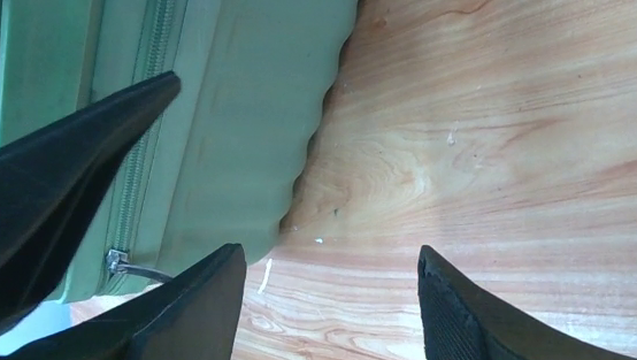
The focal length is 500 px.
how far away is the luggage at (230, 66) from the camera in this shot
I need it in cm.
23.7 cm
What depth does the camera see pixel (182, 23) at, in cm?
20.8 cm
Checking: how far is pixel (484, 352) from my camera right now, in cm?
7.1 cm
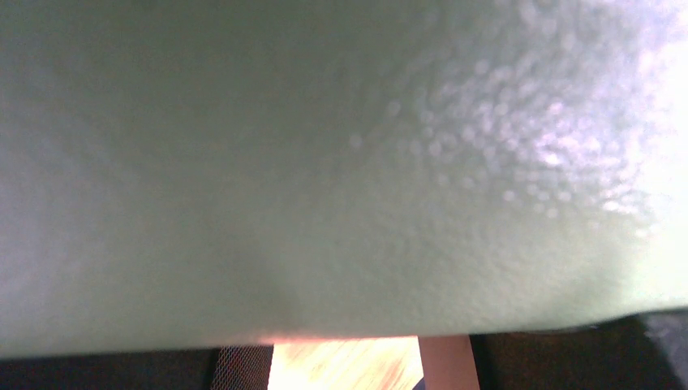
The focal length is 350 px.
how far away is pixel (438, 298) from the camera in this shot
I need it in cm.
3.7 cm
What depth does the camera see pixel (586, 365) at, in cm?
4.1 cm
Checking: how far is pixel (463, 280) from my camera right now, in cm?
3.5 cm
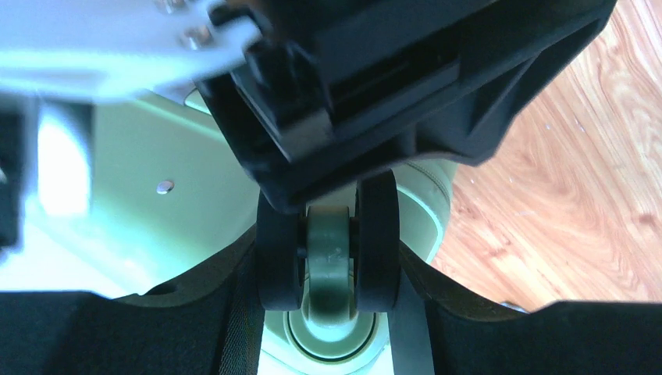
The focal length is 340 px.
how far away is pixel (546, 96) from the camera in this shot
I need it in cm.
27.8 cm
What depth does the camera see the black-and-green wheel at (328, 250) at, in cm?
11.3 cm
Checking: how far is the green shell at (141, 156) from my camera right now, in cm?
21.3 cm
